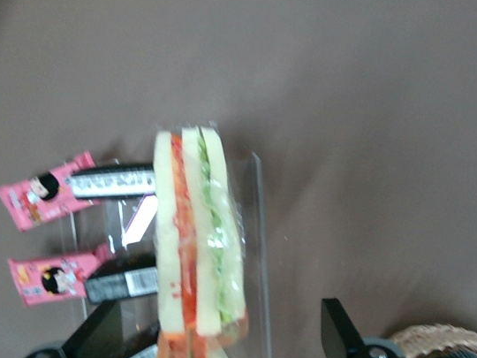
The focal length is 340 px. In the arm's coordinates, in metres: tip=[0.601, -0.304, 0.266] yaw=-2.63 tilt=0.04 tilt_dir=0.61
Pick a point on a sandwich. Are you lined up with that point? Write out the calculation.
Sandwich: pixel (199, 229)
Where the gripper would land: (233, 261)
Offset right in the image ≈ -0.022 m
Offset up in the image ≈ 0.018 m
Image right, in the arm's axes = (cos(yaw), sin(yaw)) = (cos(-2.63), sin(-2.63)) = (-0.872, -0.490)
Image up, in the arm's axes = (-sin(yaw), cos(yaw)) = (0.490, -0.872)
Move = offset right × image right + offset up × image up = -0.022 × (-0.872, -0.490) + 0.018 × (0.490, -0.872) = (0.028, -0.005) m
Target = tip + move = (0.601, -0.304) + (0.028, -0.005) = (0.629, -0.309) m
Distance to move = √(0.028² + (-0.005)²) = 0.028 m
Lined up (within 0.02 m)? 0.028 ≥ 0.02, so no
